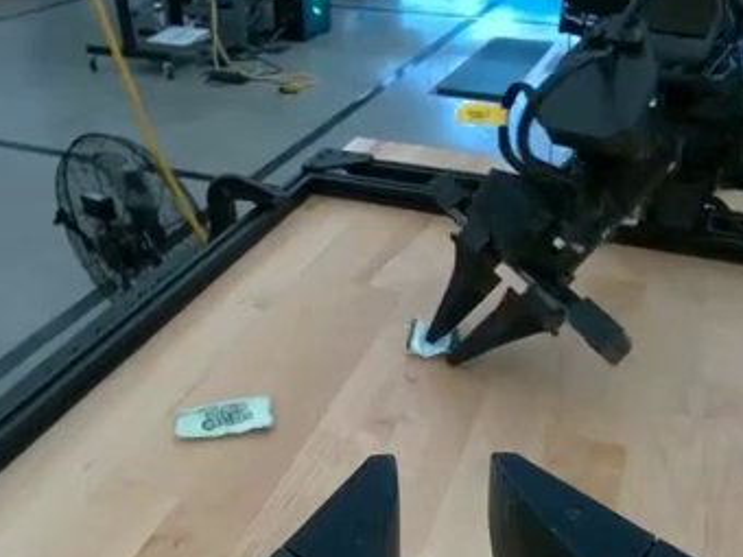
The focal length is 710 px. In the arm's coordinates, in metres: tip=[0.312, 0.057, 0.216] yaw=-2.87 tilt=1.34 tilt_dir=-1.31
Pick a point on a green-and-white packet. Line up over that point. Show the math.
Green-and-white packet: at (228, 418)
Spot straight below the gripper: below the image
Error right in the image ≈ -0.097 m
Error up in the image ≈ 0.277 m
Image right, in the arm's axes = (cos(yaw), sin(yaw)) = (cos(-2.87), sin(-2.87)) = (-0.963, -0.268)
Image up, in the arm's axes = (-sin(yaw), cos(yaw)) = (0.268, -0.963)
Move = error right · image right + error up · image up = -0.097 · (-0.963, -0.268) + 0.277 · (0.268, -0.963) = (0.168, -0.241) m
New position = tip + move = (0.312, 0.057) + (0.168, -0.241) = (0.480, -0.184) m
Distance to move = √(0.168² + (-0.241)²) = 0.294 m
Lined up to begin with (within 0.02 m)? 0.294 ≥ 0.02, so no
